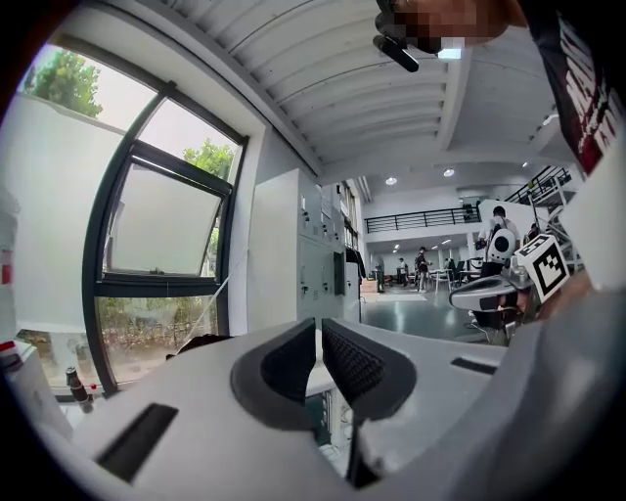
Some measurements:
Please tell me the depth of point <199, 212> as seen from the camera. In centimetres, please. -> about 102.5 cm
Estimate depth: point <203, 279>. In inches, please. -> about 36.3 in
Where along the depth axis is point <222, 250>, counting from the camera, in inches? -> about 42.0 in
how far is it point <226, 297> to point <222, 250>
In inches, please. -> about 15.2 in
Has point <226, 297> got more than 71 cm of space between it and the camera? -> yes
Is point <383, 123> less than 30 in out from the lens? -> no
